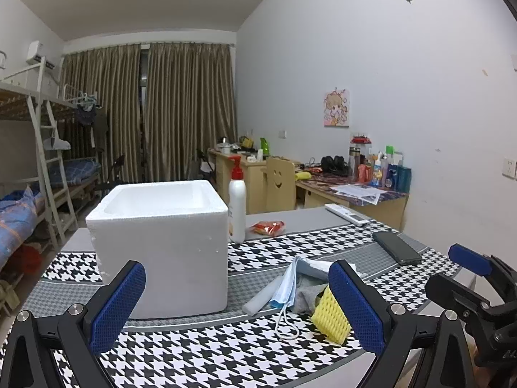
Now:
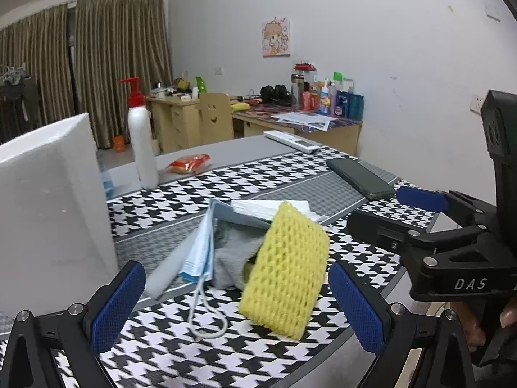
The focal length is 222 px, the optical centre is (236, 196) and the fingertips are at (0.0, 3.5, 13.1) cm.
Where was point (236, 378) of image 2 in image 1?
[302, 362]
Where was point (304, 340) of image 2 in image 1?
[344, 345]
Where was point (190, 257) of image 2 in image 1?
[278, 291]
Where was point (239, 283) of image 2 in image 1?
[312, 307]
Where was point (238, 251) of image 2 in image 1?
[312, 288]
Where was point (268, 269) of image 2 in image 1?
[330, 298]
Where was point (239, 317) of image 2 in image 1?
[306, 330]
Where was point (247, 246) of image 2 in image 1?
[317, 287]
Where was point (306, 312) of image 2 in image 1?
[348, 328]
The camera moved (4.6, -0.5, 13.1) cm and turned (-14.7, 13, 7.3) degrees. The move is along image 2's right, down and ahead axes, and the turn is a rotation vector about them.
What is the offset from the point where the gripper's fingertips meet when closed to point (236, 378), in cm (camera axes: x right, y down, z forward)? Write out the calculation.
Match in image 1: (302, 362)
Lens distortion: large, but it has little effect on this depth
With the camera's turn undone = (302, 362) rotated by (14.7, -13, -7.3) degrees = (258, 276)
Parallax in y = 276 - 378 = -102 px
Pixels from centre = 276 - 196 = 80 px
Depth = (focal length * move down - pixels from centre * move ahead) / parallax = (222 * (-0.5) - 80 * 13.1) / (-102) = (-111 - 1048) / (-102) = -1159 / (-102) = 11.4 cm
Right of the camera: about 0.0 cm
Down from the camera: about 12.4 cm
From the fingertips = (right, down, depth) - fingertips = (0.0, 12.4, 11.4) - (0.0, 3.5, 13.1) = (0.0, 8.9, -1.7) cm
Between the fingers? no
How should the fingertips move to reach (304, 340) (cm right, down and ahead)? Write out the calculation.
Match in image 1: (344, 345)
Lens distortion: too large to triangulate
Depth by eye: about 14.5 cm
Right of the camera: about 5.4 cm
Down from the camera: about 11.5 cm
From the fingertips = (right, down, depth) - fingertips = (5.4, 11.5, 14.5) - (0.0, 3.5, 13.1) = (5.4, 8.0, 1.4) cm
Between the fingers? no
